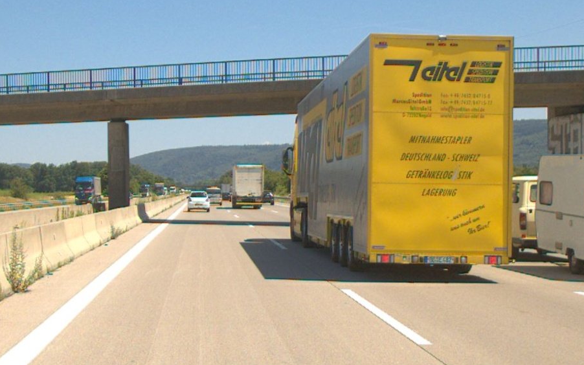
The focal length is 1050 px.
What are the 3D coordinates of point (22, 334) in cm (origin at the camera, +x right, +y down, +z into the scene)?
(-282, 152, 1080)

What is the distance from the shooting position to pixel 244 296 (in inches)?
595

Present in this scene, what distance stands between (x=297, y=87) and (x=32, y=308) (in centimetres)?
3573

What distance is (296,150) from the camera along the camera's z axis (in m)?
32.4

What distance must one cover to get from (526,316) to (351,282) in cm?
499

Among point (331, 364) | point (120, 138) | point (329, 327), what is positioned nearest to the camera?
point (331, 364)

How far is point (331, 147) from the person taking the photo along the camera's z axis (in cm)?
2384

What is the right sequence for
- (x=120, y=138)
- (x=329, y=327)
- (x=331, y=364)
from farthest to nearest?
1. (x=120, y=138)
2. (x=329, y=327)
3. (x=331, y=364)

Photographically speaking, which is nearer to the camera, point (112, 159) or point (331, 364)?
point (331, 364)

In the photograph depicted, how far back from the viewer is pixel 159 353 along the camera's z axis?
389 inches

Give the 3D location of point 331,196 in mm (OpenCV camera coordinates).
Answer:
(881, 302, 23652)

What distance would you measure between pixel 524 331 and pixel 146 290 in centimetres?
627

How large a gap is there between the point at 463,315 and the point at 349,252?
320 inches

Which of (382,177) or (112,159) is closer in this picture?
(382,177)

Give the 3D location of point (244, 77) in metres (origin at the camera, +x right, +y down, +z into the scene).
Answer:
(-2.25, -4.73, 49.25)

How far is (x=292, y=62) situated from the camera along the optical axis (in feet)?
160

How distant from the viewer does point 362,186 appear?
62.8 feet

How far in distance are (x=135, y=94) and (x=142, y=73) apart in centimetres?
105

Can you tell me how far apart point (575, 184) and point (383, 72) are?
231 inches

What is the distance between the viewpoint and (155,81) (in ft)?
187

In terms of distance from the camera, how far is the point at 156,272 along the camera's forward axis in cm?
1946

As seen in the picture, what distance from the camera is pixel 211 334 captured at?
11240 mm

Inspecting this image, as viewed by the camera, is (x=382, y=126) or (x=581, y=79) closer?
(x=382, y=126)
